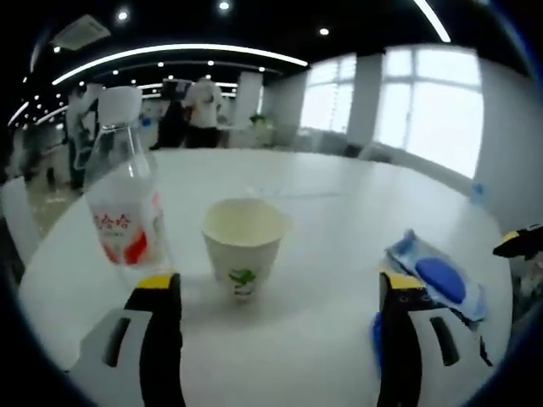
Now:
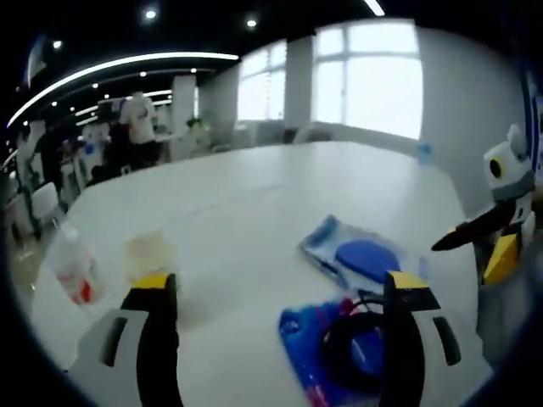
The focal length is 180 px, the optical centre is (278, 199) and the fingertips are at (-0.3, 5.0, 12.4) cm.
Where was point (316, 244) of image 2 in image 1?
[401, 253]
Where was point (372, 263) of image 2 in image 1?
[446, 281]
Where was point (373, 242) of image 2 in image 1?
[446, 262]
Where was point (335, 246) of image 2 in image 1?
[415, 259]
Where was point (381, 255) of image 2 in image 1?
[452, 276]
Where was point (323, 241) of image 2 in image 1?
[406, 251]
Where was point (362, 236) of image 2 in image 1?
[437, 255]
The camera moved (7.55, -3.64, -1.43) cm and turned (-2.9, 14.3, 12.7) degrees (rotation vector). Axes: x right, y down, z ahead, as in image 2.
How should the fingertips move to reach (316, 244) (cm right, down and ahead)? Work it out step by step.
In image 1: (401, 253)
Lens distortion: too large to triangulate
Estimated depth ≈ 26.9 cm
Right of the camera ≈ 5.9 cm
Down from the camera ≈ 7.0 cm
Offset = (right, down, depth) − fingertips = (5.9, 7.0, 26.9) − (-0.3, 5.0, 12.4) = (6.2, 2.0, 14.5) cm
If I closed now, would that point be between the fingertips? no
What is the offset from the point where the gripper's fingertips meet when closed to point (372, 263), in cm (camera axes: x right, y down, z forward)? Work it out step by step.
In image 1: (446, 281)
Lens distortion: too large to triangulate
Estimated depth ≈ 22.4 cm
Right of the camera ≈ 13.5 cm
Down from the camera ≈ 9.3 cm
Offset = (right, down, depth) − fingertips = (13.5, 9.3, 22.4) − (-0.3, 5.0, 12.4) = (13.8, 4.3, 10.0) cm
If I closed now, would that point be between the fingertips? no
